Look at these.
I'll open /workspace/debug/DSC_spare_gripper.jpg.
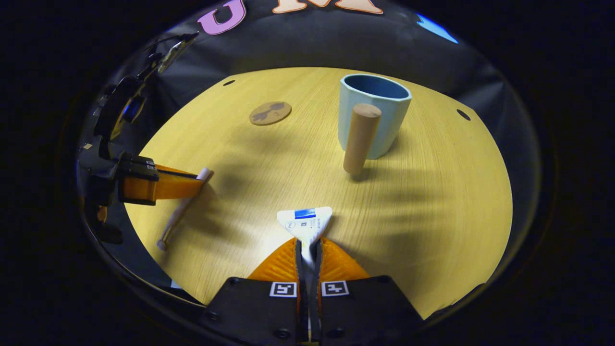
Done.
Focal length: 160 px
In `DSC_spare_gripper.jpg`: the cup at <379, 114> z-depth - 9.3 centimeters.
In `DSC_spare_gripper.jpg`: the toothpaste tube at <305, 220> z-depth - 13.0 centimeters.
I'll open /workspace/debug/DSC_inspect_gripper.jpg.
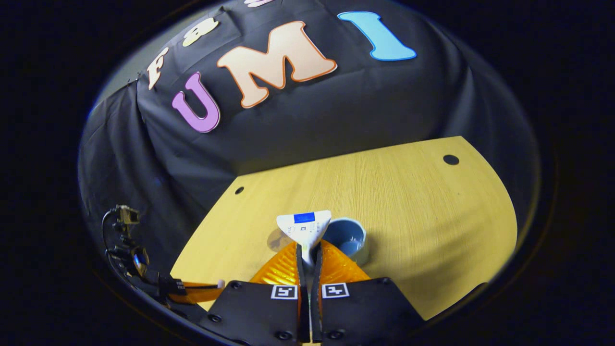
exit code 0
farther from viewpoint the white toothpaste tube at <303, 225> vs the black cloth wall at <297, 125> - The black cloth wall.
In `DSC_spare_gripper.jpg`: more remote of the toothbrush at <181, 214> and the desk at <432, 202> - The toothbrush.
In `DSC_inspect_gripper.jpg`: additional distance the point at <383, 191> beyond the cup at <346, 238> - 9.3 centimeters.
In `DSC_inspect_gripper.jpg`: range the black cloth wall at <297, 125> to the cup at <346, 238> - 43.8 centimeters.
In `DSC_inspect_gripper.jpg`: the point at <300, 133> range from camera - 54.1 centimeters.
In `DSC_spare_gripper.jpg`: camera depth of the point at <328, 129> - 22.2 centimeters.
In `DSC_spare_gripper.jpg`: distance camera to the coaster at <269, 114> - 25.5 centimeters.
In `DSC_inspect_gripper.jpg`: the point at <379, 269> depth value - 20.5 centimeters.
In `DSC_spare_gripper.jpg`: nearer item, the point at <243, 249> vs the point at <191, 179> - The point at <243, 249>.
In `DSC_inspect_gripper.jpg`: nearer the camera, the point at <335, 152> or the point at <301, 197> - The point at <301, 197>.
